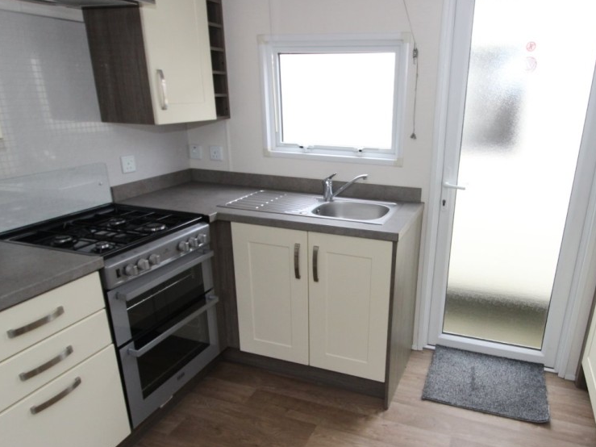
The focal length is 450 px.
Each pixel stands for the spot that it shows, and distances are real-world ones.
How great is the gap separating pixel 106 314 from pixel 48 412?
1.25 ft

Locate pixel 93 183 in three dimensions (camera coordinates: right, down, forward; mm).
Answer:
(-1037, -193, 2487)

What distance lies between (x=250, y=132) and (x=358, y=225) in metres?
1.14

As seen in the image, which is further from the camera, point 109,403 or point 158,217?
point 158,217

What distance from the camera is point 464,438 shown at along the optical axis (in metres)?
2.00

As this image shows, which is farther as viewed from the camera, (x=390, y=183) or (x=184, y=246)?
(x=390, y=183)

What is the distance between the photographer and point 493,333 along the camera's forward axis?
2605 millimetres

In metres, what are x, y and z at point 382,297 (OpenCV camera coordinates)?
(0.41, 0.36, 2.09)

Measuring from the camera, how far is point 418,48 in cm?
234

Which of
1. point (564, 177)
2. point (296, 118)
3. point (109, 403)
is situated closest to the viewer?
point (109, 403)

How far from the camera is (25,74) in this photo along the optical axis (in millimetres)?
2170

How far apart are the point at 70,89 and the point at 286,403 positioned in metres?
1.88

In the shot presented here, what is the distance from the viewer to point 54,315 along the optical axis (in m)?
1.61

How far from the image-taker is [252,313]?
2.49 metres

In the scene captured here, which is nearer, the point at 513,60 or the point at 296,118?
the point at 513,60

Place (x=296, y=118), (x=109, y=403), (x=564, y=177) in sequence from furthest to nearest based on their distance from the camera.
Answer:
1. (x=296, y=118)
2. (x=564, y=177)
3. (x=109, y=403)

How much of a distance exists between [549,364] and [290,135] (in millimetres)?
2106

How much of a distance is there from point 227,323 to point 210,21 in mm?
1717

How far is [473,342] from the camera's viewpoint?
265 centimetres

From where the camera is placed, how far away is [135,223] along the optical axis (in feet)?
7.52

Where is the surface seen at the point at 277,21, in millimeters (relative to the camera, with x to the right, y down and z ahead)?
(-95, -1119, 2653)

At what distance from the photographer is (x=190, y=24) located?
251 cm

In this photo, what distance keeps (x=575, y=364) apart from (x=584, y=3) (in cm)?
187
